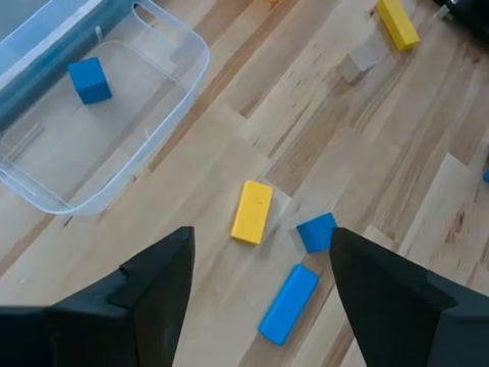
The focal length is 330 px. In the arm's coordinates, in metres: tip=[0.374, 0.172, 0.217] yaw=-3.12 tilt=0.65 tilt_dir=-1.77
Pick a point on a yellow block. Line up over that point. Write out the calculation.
Yellow block: pixel (252, 210)
Where the gripper would land: (210, 270)
Offset right in the picture ≈ 0.039 m
Offset up in the picture ≈ 0.058 m
Picture right, in the arm's axes = (cos(yaw), sin(yaw)) = (cos(-3.12), sin(-3.12)) = (-1.000, -0.022)
Picture up, in the arm's axes = (-sin(yaw), cos(yaw)) = (0.022, -1.000)
Move = offset right × picture right + offset up × picture up = 0.039 × (-1.000, -0.022) + 0.058 × (0.022, -1.000) = (-0.038, -0.059) m
New position = tip + move = (0.374, 0.172) + (-0.038, -0.059) = (0.336, 0.113) m
Length of the move = √((-0.038)² + (-0.059)²) = 0.070 m
Lined up already (within 0.02 m)? 0.070 ≥ 0.02, so no
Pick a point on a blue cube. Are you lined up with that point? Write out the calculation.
Blue cube: pixel (317, 231)
Where the gripper would land: (210, 270)
Offset right in the picture ≈ 0.102 m
Offset up in the picture ≈ 0.036 m
Picture right, in the arm's axes = (cos(yaw), sin(yaw)) = (cos(-3.12), sin(-3.12)) = (-1.000, -0.022)
Picture up, in the arm's axes = (-sin(yaw), cos(yaw)) = (0.022, -1.000)
Move = offset right × picture right + offset up × picture up = 0.102 × (-1.000, -0.022) + 0.036 × (0.022, -1.000) = (-0.101, -0.038) m
New position = tip + move = (0.374, 0.172) + (-0.101, -0.038) = (0.273, 0.134) m
Length of the move = √((-0.101)² + (-0.038)²) = 0.108 m
Lined up (within 0.02 m)? 0.108 ≥ 0.02, so no
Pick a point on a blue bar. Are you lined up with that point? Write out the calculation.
Blue bar: pixel (287, 302)
Where the gripper would land: (210, 270)
Offset right in the picture ≈ 0.074 m
Offset up in the picture ≈ -0.030 m
Picture right, in the arm's axes = (cos(yaw), sin(yaw)) = (cos(-3.12), sin(-3.12)) = (-1.000, -0.022)
Picture up, in the arm's axes = (-sin(yaw), cos(yaw)) = (0.022, -1.000)
Move = offset right × picture right + offset up × picture up = 0.074 × (-1.000, -0.022) + (-0.030) × (0.022, -1.000) = (-0.075, 0.028) m
New position = tip + move = (0.374, 0.172) + (-0.075, 0.028) = (0.299, 0.200) m
Length of the move = √((-0.075)² + 0.028²) = 0.080 m
Lined up (within 0.02 m)? 0.080 ≥ 0.02, so no
